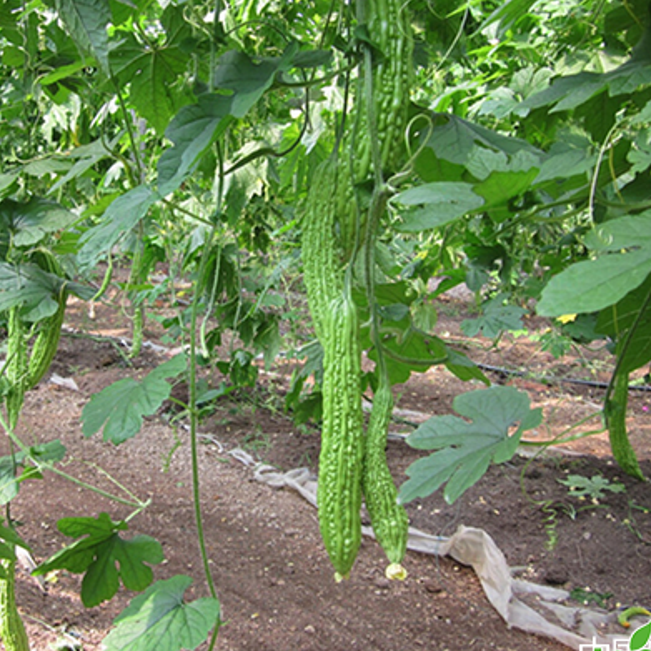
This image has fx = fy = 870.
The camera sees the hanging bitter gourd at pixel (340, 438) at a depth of 29.9 inches.
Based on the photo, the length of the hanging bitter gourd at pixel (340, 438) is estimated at 9.8 inches.
